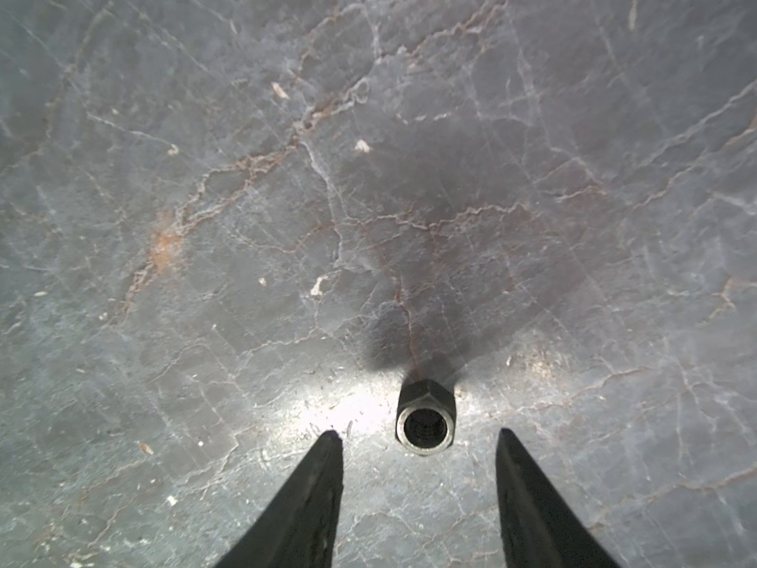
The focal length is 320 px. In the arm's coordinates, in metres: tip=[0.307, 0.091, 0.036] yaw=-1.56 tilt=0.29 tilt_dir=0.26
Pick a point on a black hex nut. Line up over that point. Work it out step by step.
Black hex nut: at (426, 400)
Spot straight below the gripper: (418, 419)
Gap right in the image ≈ 0.002 m
Gap up in the image ≈ 0.007 m
Image right, in the arm's axes = (cos(yaw), sin(yaw)) = (cos(-1.56), sin(-1.56)) = (0.011, -1.000)
Image up, in the arm's axes = (-sin(yaw), cos(yaw)) = (1.000, 0.011)
Move = gap right * image right + gap up * image up = 0.002 * (0.011, -1.000) + 0.007 * (1.000, 0.011) = (0.007, -0.002) m
Goal = tip + move = (0.307, 0.091) + (0.007, -0.002) = (0.314, 0.089) m
Distance to move = sqrt(0.007^2 + (-0.002)^2) = 0.007 m
Lined up already (within 0.02 m)? 0.007 < 0.02, so yes
